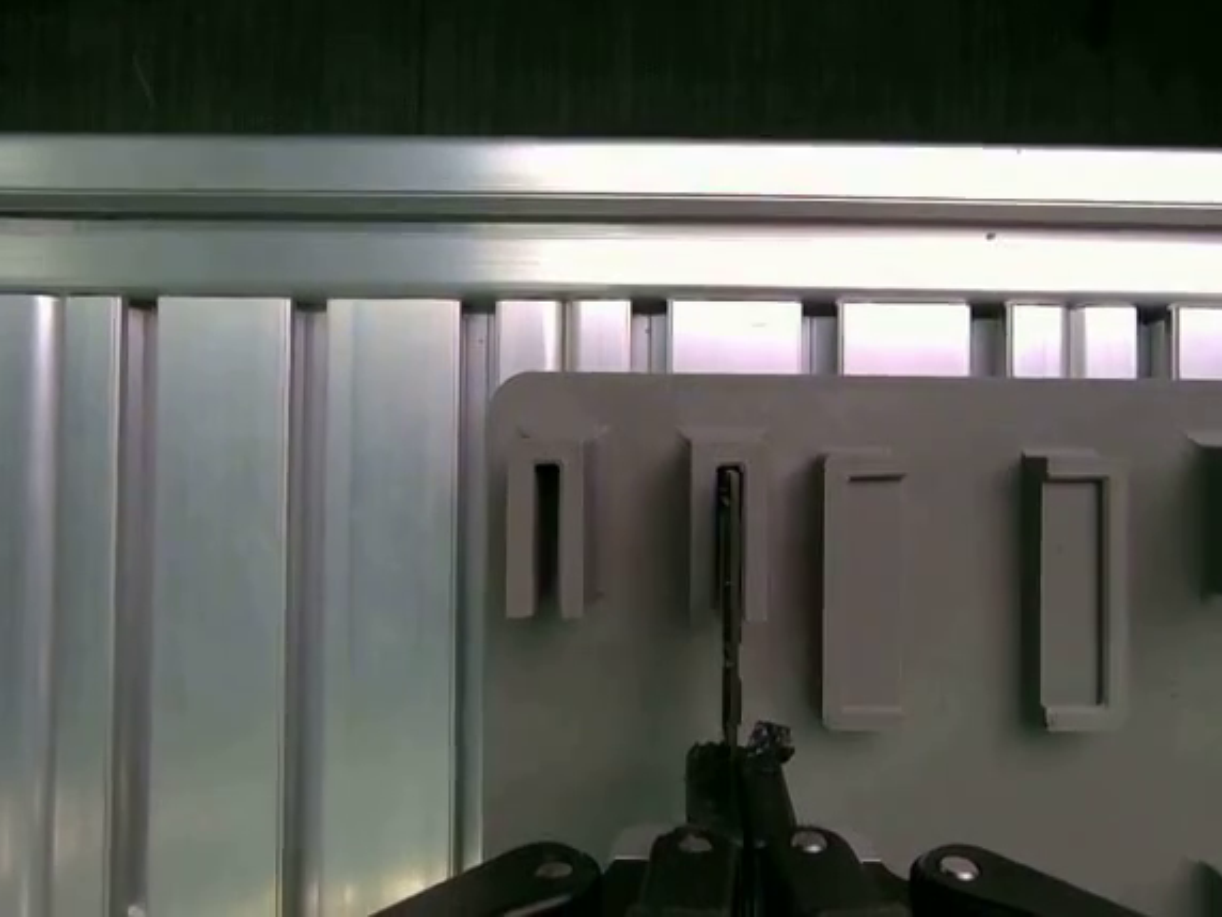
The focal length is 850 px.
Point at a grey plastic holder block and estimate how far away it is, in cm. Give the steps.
Location: (862, 484)
Edge pixels: (864, 452), (864, 729)
Size in pixels = 729 − 452 = 277 px
Actual size ≈ 5.8 cm
Distance from the camera = focal length × actual size / size in pixels = 850 × 5.8 / 277 = 17.8 cm
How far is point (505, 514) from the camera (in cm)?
18.8
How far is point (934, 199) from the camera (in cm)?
19.8
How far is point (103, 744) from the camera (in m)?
0.193
